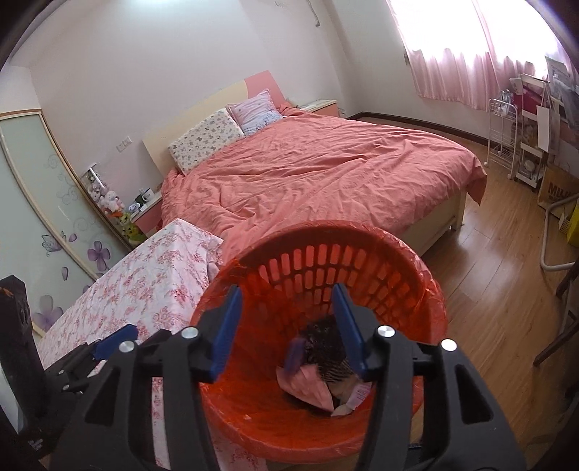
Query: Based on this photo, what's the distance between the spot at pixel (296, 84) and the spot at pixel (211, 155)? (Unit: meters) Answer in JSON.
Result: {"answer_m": 1.336}
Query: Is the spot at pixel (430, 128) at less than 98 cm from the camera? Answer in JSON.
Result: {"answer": false}
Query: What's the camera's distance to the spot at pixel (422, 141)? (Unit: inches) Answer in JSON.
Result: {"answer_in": 31.6}
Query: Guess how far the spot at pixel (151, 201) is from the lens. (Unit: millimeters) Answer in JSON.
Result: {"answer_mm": 1826}
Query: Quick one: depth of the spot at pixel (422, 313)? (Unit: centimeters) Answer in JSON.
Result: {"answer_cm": 16.3}
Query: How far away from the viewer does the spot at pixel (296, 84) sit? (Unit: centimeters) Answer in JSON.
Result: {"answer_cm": 214.7}
